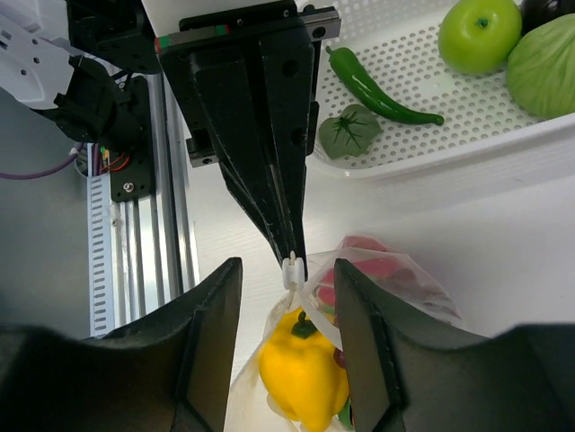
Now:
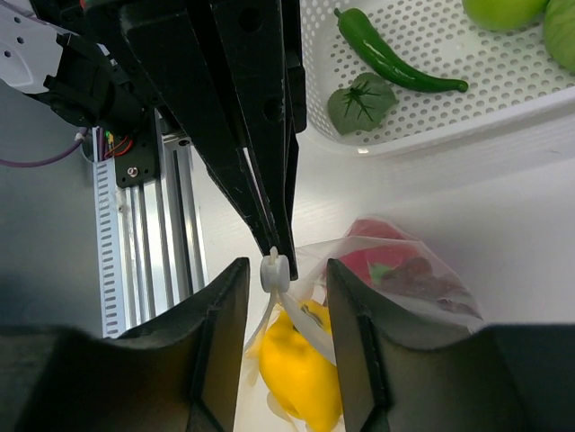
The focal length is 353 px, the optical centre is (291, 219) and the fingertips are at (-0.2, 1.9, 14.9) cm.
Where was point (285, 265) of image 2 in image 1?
[301, 267]
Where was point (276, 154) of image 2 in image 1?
[298, 172]
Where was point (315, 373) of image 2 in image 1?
[314, 374]
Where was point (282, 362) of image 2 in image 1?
[282, 363]
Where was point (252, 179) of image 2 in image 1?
[276, 192]
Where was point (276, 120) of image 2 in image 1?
[299, 145]
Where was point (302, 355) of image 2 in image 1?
[301, 357]
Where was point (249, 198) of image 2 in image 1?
[272, 209]
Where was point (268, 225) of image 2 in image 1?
[286, 232]
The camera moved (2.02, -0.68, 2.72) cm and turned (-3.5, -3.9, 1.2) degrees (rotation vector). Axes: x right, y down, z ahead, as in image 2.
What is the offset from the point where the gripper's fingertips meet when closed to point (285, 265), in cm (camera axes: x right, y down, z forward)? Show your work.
In image 1: (301, 267)
Lens distortion: small
Corrected for the turn = (301, 267) rotated by (3.5, 3.9, -1.2) degrees = (326, 245)
Shift in x = 326 − 285 = 41 px
Pixels from centre = 326 − 291 = 35 px
Depth = (focal length × move right − pixels from centre × move ahead) / shift = (353 × 2.02 − 35 × 2.72) / 41 = (713.06 − 95.2) / 41 = 617.86 / 41 = 15.1 cm
Right of the camera = (x − centre x) × depth / focal length = (285 − 291) × 15.1 / 353 = -0.3 cm
Down from the camera = (y − centre y) × depth / focal length = (265 − 219) × 15.1 / 353 = 2.0 cm
From the fingertips = (right, down, depth) − fingertips = (-0.3, 2.0, 15.1) − (-0.2, 1.9, 14.9) = (-0.1, 0.1, 0.2) cm
Between the fingers? yes
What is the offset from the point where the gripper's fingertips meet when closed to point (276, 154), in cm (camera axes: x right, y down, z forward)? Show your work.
In image 1: (298, 172)
Lens distortion: small
Corrected for the turn = (298, 172) rotated by (3.5, 3.9, -1.2) degrees = (321, 149)
Shift in x = 321 − 276 = 45 px
Pixels from centre = 321 − 291 = 30 px
Depth = (focal length × move right − pixels from centre × move ahead) / shift = (353 × 2.02 − 30 × 2.72) / 45 = (713.06 − 81.6) / 45 = 631.46 / 45 = 14.0 cm
Right of the camera = (x − centre x) × depth / focal length = (276 − 291) × 14.0 / 353 = -0.6 cm
Down from the camera = (y − centre y) × depth / focal length = (154 − 219) × 14.0 / 353 = -2.6 cm
From the fingertips = (right, down, depth) − fingertips = (-0.6, -2.6, 14.0) − (-0.2, 1.9, 14.9) = (-0.4, -4.5, -0.9) cm
Between the fingers? no
